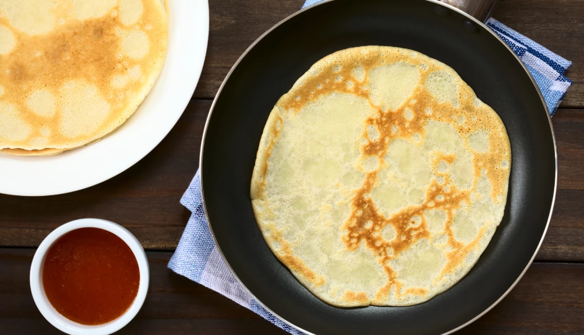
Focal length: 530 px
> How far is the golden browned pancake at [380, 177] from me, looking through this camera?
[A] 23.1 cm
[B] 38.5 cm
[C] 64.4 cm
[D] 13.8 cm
B
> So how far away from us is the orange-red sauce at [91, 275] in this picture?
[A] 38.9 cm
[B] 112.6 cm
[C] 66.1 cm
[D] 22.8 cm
A
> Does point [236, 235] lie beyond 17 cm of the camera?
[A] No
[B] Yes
B
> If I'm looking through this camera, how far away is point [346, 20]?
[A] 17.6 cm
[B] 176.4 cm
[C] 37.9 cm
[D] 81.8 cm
C
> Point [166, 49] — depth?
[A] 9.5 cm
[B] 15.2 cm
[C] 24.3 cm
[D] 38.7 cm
D
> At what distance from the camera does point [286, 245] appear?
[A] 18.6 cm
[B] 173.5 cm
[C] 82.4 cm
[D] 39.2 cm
D
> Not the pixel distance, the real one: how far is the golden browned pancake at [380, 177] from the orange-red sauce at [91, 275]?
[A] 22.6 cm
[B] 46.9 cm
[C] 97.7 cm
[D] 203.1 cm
A
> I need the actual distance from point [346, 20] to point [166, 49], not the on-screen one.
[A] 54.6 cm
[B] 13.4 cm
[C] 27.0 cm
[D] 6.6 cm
B
